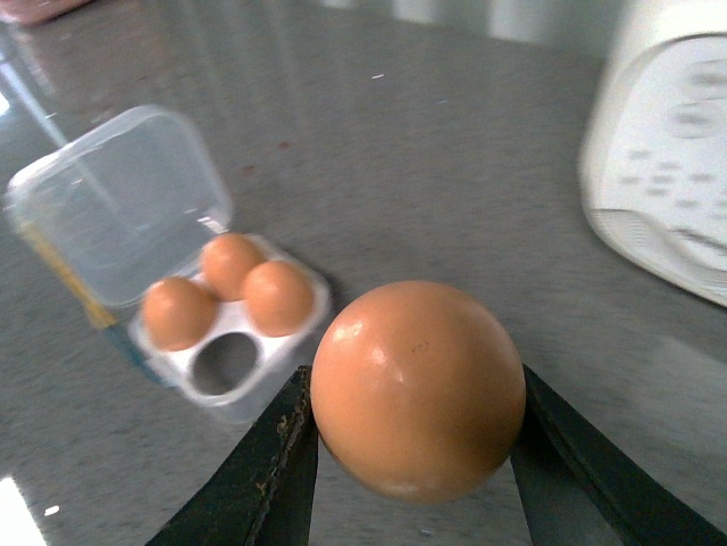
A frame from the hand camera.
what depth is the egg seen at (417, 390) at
7.5 centimetres or so.
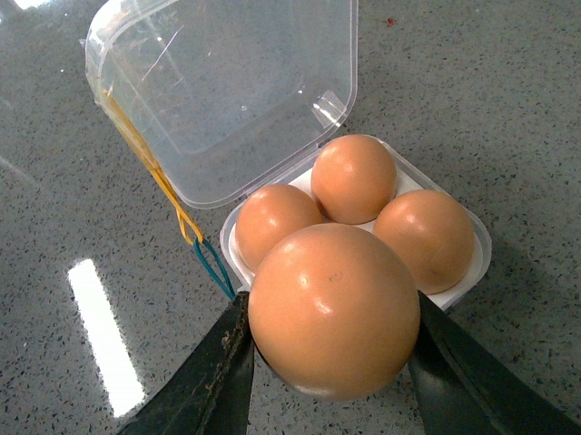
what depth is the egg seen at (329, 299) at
7.4 centimetres or so.
